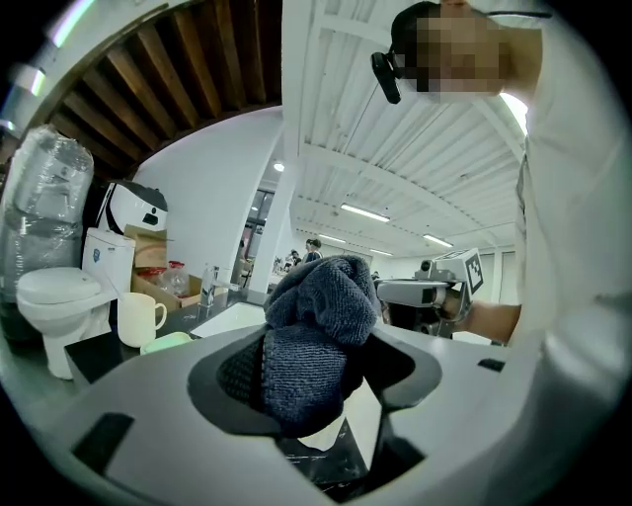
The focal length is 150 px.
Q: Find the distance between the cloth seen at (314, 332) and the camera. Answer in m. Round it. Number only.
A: 0.08
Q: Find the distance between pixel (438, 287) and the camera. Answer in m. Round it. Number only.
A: 0.16
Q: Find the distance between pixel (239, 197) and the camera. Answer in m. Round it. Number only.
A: 1.24
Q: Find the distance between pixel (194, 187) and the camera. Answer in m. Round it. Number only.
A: 1.14
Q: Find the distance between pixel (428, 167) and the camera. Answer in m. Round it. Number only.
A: 1.77
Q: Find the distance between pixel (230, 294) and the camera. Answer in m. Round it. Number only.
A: 0.77
